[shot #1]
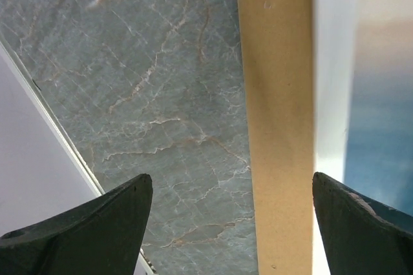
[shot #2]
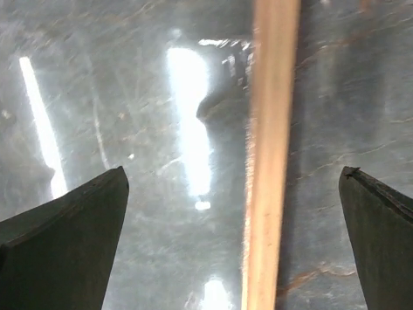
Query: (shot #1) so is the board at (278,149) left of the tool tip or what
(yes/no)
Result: No
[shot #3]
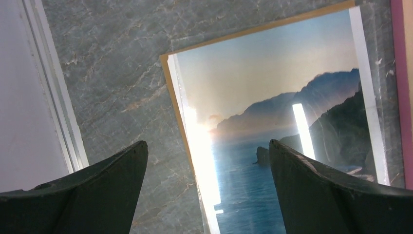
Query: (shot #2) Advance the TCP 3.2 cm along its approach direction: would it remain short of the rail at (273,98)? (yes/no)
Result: Yes
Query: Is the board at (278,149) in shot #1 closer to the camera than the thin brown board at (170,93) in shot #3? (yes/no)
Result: Yes
